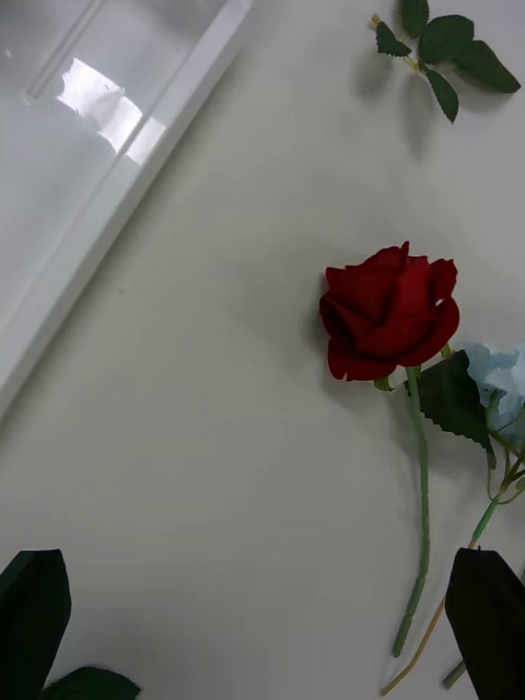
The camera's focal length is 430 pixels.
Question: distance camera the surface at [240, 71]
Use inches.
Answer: 10.9 in

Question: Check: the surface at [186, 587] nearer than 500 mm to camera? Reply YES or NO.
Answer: YES

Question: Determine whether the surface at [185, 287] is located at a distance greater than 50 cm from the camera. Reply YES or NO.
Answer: NO

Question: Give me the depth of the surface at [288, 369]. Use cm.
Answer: 29.3 cm

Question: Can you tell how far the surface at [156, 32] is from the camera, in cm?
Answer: 24.9 cm

